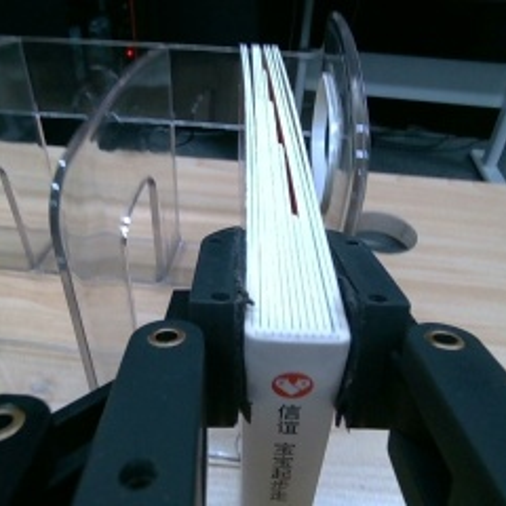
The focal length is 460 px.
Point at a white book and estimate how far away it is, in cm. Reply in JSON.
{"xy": [296, 323], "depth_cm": 7.5}
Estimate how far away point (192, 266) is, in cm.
28.5
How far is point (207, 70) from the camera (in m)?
0.229
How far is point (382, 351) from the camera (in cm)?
7.6
